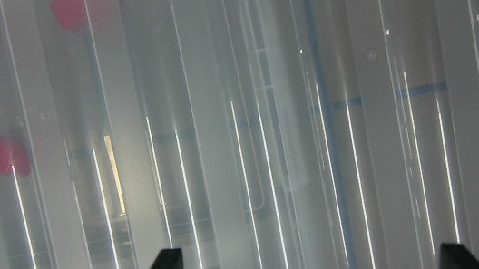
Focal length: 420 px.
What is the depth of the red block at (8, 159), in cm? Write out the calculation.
Physical size ≈ 4.3 cm
Endpoints: (8, 137), (8, 174)
Size in pixels = 174 - 137 = 37 px
Distance from the camera = focal length · physical size / size in pixels = 420 · 4.3 / 37 = 48.8 cm
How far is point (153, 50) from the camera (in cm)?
47.7
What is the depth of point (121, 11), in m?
0.47
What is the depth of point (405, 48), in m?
0.48
